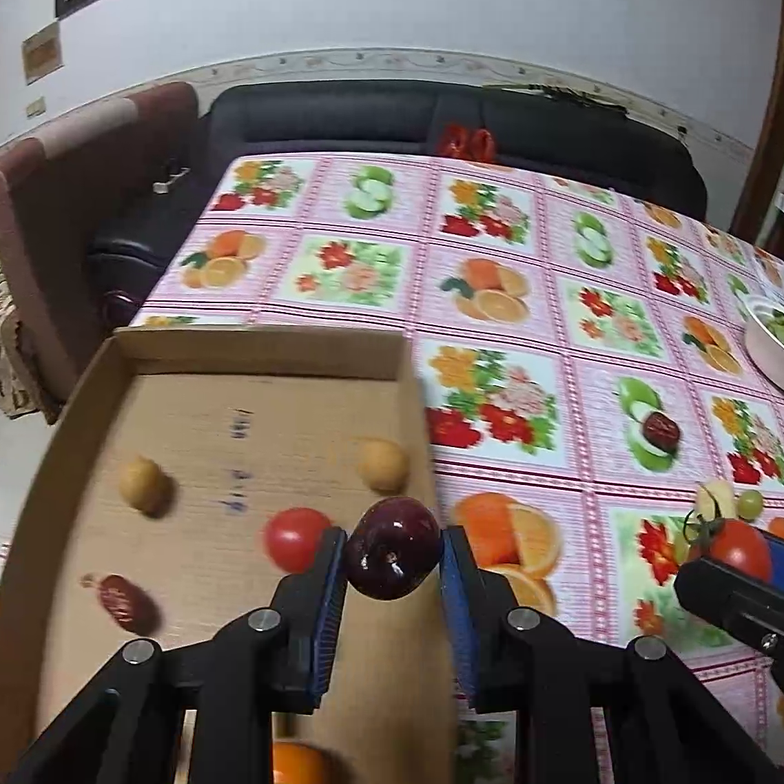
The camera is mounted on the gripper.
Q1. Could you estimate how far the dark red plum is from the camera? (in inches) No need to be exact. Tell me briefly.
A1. 4 in.

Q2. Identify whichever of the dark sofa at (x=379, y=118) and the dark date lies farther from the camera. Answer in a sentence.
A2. The dark sofa is more distant.

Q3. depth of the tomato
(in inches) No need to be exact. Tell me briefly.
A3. Approximately 7 in.

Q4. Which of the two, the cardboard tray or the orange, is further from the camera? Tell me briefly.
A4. The cardboard tray.

